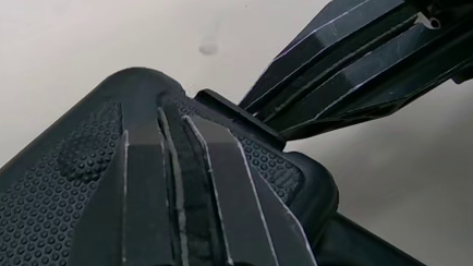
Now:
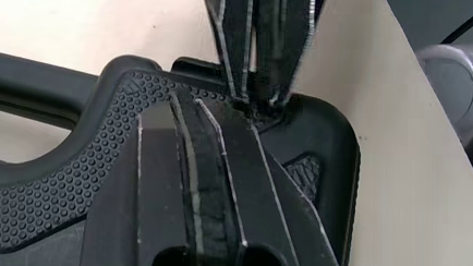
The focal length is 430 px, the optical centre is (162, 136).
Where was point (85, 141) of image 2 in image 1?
moved
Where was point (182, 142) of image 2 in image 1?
on the gripper
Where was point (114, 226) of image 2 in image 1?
on the gripper
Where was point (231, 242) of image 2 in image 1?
on the gripper
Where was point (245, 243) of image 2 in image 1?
on the gripper
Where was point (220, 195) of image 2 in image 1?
on the gripper
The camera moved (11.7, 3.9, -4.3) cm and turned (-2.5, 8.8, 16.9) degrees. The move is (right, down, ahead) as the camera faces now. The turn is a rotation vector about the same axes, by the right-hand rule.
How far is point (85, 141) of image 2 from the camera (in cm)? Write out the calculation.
Same point in image 1: it moved, so can't triangulate
Estimated depth ≈ 10.2 cm
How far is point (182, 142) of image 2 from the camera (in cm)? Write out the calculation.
Same point in image 1: it moves with the camera, so can't triangulate
Estimated depth ≈ 7.1 cm
